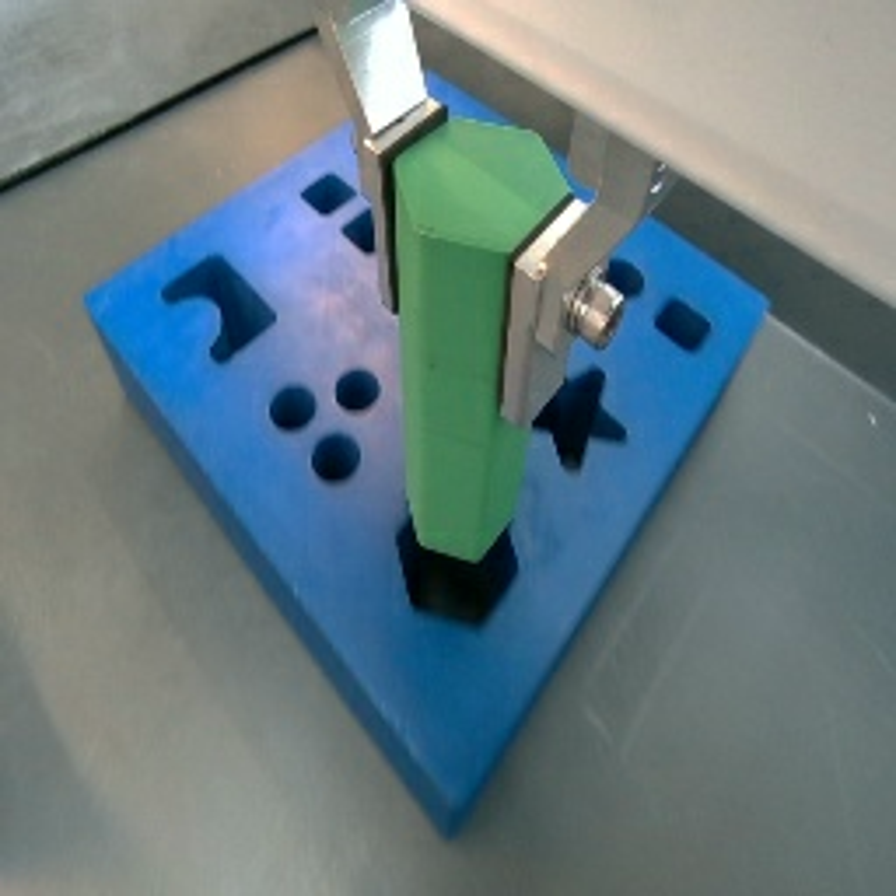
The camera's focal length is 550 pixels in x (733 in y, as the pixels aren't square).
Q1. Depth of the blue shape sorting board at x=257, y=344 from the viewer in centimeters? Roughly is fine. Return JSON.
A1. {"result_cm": 23}

